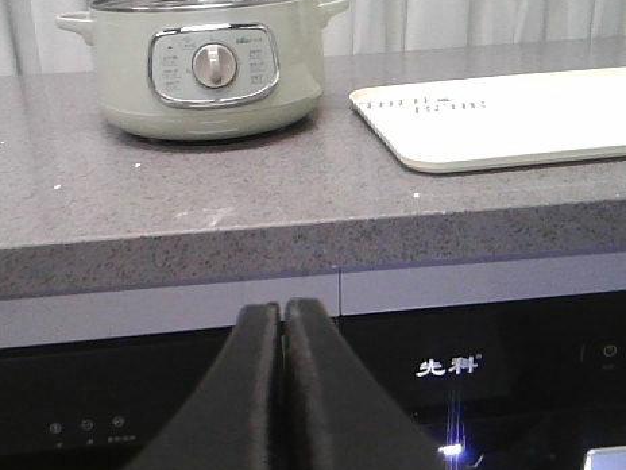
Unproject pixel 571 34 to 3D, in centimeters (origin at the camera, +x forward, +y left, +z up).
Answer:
(109.8, -42.1, 32.8)

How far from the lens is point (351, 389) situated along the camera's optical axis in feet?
0.288

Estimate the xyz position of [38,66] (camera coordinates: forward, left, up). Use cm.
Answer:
(101.7, 43.3, 26.4)

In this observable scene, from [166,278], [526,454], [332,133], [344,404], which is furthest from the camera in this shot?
[332,133]

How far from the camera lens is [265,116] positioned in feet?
2.047

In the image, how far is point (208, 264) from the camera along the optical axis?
48.0 centimetres

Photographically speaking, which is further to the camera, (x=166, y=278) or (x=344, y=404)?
(x=166, y=278)

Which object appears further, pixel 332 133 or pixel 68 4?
pixel 68 4

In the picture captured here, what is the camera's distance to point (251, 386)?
0.088 m

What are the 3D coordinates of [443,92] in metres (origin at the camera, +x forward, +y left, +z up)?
(0.767, -0.150, 0.164)

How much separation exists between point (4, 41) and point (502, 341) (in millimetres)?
859

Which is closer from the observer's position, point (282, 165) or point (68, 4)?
point (282, 165)

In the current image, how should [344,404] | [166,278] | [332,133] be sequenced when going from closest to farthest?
[344,404], [166,278], [332,133]

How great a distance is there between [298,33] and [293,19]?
0.015 m

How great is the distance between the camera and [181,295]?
0.497 meters

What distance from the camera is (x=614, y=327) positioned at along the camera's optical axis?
55.9 cm

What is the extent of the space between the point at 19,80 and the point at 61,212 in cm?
57.1

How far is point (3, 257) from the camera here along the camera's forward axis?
459 mm

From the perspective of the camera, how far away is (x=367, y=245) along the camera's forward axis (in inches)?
19.15

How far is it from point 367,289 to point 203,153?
8.38 inches

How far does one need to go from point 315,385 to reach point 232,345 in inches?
0.63

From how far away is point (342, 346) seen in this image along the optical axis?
100 mm

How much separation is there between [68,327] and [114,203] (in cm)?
10.0
